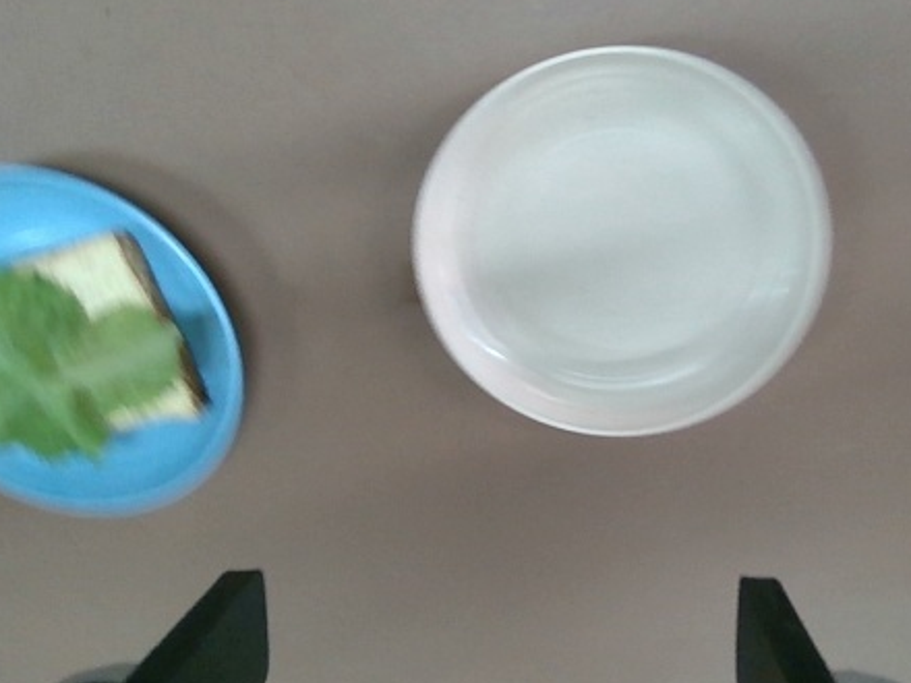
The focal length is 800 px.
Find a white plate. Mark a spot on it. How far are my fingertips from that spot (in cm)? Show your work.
Where the fingertips would meet: at (509, 593), depth ≈ 16.4 cm
White plate: at (620, 236), depth ≈ 40.9 cm
Ahead = object depth - fingertip depth = 40.9 - 16.4 = 24.5 cm
Right of the fingertips ≈ 4.0 cm
Down from the fingertips ≈ -9.3 cm
Total distance = √(ahead² + right² + down²) = √(24.5² + 4.0² + (-9.3)²) = 26.5 cm
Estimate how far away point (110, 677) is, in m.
0.544
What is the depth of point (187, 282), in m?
0.424
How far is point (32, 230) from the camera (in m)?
0.414
